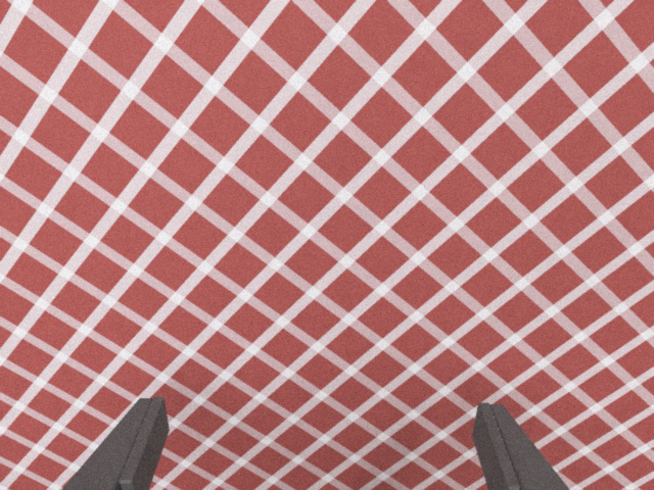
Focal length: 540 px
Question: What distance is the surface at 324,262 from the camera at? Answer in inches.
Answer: Looks like 4.8 inches.

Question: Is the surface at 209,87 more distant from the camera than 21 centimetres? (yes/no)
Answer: no

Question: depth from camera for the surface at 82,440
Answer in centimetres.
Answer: Roughly 15.0 centimetres.

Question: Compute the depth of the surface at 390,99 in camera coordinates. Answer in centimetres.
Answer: Roughly 10.5 centimetres.

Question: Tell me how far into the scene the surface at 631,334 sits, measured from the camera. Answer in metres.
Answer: Close to 0.132 metres.

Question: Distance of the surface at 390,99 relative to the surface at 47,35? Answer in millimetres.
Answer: Roughly 65 millimetres in a straight line.

